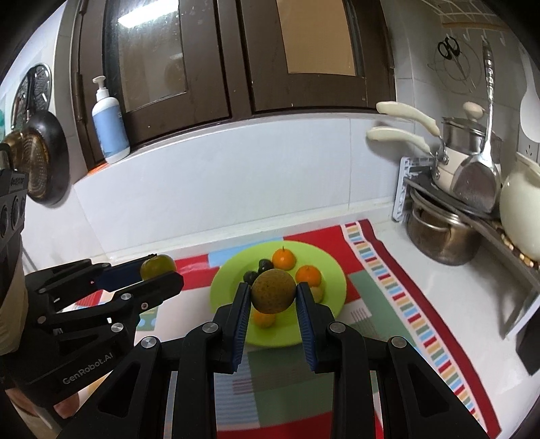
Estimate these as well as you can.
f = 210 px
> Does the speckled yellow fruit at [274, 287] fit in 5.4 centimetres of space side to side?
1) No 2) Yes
2
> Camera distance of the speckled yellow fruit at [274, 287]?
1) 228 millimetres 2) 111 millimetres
2
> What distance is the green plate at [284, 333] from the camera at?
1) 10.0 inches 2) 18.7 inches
1
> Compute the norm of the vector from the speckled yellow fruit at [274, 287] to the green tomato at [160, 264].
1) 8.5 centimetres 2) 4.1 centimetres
1
